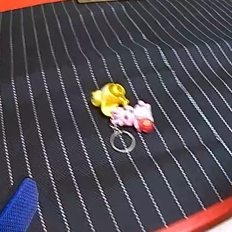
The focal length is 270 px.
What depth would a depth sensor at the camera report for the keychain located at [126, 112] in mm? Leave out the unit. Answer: 285
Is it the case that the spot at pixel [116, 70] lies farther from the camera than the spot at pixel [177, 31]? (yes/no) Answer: No
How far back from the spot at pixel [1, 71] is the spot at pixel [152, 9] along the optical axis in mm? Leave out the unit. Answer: 124
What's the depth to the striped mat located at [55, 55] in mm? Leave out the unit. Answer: 363
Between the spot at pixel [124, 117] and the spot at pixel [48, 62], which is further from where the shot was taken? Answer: spot at pixel [48, 62]
